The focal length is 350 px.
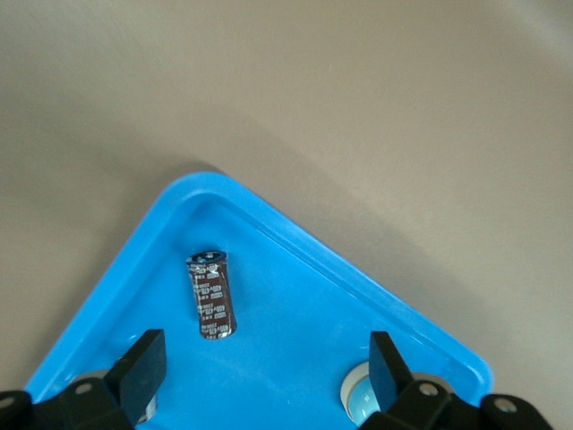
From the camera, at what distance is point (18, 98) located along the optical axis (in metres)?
0.23

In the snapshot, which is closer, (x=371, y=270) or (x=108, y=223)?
(x=108, y=223)

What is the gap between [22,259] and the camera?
25.1 cm

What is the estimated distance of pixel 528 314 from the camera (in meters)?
0.33

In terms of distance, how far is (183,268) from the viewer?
0.880 ft

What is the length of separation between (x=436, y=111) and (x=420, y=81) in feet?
0.09

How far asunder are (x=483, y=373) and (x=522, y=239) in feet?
0.40

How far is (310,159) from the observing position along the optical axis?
265 mm

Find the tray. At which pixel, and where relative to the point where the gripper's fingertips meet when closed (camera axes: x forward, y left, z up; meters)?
(295,358), offset (0.138, -0.016, -0.060)

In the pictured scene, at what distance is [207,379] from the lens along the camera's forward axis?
0.962 ft

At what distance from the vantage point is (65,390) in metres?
0.10

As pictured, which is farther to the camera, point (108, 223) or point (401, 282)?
point (401, 282)

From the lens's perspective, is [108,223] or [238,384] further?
[238,384]

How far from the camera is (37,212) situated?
24.5cm

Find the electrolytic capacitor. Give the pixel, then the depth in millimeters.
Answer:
[212,295], 255 millimeters

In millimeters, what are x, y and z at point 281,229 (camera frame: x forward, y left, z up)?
(243, 5, -8)

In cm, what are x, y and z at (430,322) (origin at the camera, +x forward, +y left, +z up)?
(27.3, -11.1, -8.2)

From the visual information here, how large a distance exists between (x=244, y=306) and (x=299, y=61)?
0.634ft

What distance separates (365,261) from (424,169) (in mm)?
89
